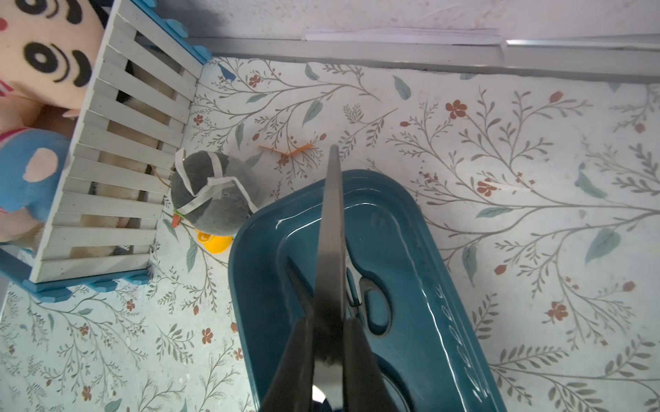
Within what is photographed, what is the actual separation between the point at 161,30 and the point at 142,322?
1.162 feet

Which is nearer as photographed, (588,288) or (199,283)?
(588,288)

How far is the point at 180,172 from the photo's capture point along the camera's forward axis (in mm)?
209

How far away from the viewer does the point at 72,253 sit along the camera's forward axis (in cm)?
24.6

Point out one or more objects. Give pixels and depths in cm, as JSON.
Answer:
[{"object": "grey plush ball", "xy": [213, 193], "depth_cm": 21.6}]

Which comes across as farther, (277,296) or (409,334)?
(277,296)

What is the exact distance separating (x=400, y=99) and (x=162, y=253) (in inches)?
14.11

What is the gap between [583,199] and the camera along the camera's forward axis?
19.4 centimetres

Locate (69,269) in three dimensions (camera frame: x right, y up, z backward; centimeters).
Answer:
(-27.3, -6.7, -24.5)

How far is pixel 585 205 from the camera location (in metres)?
0.193

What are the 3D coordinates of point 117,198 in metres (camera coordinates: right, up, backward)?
(-0.253, 0.004, -0.279)

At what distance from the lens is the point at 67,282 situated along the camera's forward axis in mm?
243

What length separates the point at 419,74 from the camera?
0.253 m

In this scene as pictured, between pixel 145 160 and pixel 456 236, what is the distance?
378 millimetres

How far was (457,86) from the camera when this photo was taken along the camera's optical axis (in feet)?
0.780

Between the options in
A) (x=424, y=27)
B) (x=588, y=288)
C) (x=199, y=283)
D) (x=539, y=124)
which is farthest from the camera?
(x=199, y=283)

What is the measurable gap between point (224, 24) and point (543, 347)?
48.1 cm

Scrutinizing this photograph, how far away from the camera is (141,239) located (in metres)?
0.311
